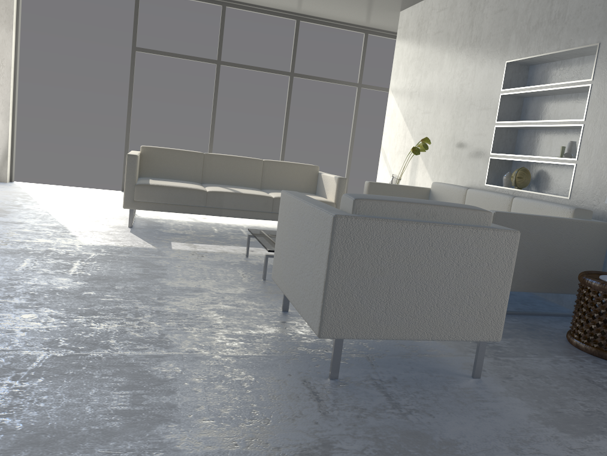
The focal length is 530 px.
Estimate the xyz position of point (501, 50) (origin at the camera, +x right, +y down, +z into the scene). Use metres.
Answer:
(1.59, -1.43, 4.27)

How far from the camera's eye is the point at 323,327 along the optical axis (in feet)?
6.04

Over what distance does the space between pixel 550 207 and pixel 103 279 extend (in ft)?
8.71

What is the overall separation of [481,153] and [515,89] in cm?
58

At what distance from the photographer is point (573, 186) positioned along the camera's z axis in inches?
135

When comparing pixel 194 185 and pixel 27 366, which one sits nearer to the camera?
pixel 27 366

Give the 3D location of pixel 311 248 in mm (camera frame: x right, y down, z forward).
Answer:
(31, 75, 1992)

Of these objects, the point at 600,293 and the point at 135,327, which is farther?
the point at 600,293

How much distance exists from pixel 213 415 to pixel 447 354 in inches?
45.4

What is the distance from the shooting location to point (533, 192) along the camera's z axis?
12.4 feet

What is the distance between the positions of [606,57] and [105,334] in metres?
3.23

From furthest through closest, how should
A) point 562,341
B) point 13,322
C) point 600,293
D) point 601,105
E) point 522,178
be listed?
1. point 522,178
2. point 601,105
3. point 562,341
4. point 600,293
5. point 13,322

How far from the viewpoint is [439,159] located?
16.6ft

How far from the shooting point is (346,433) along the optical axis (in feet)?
5.07

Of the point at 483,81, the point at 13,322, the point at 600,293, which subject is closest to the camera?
the point at 13,322

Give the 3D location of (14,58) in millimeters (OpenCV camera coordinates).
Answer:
(-3292, -1926, 6050)

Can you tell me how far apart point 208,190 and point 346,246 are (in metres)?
2.83

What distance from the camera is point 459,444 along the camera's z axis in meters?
1.56

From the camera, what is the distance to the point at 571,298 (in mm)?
3380

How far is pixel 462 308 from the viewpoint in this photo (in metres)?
1.98

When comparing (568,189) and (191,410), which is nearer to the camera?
(191,410)

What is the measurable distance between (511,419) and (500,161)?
2.97 metres

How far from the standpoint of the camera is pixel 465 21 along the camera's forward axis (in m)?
4.81
